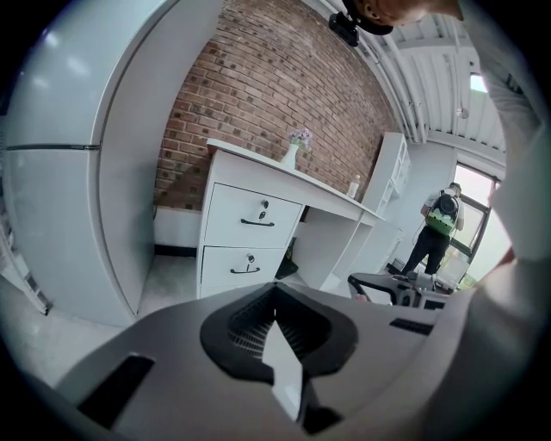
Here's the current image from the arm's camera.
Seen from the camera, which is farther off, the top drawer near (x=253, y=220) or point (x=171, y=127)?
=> I think point (x=171, y=127).
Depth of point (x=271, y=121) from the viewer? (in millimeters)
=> The depth is 758 millimeters.
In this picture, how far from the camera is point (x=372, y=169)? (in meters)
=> The camera is 1.534 meters from point (x=372, y=169).
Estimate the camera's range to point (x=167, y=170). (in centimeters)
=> The depth is 60.7 centimeters.
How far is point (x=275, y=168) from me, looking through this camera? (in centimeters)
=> It's roughly 33.3 centimeters from the lens.
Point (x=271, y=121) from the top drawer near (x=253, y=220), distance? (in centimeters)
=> Close to 77.0 centimeters.
